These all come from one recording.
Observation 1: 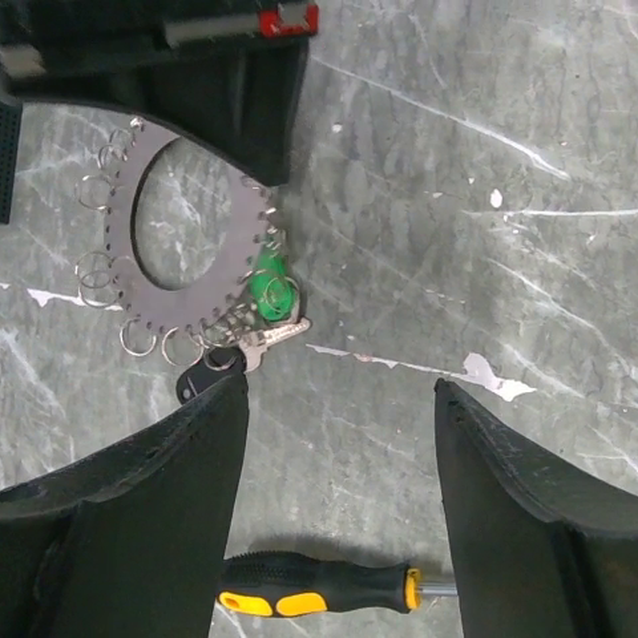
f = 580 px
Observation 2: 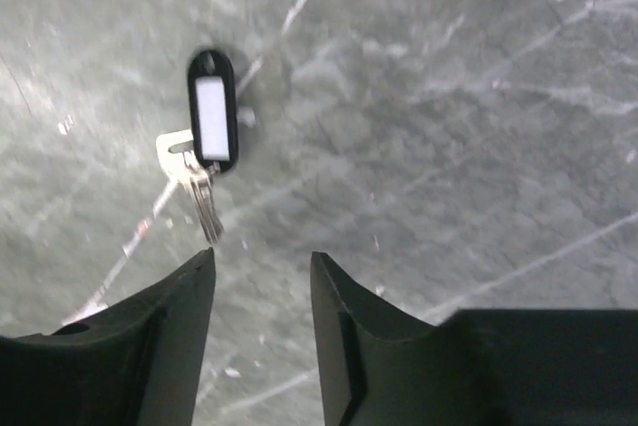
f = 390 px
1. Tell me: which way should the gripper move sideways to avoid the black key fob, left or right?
right
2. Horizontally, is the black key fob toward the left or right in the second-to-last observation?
left
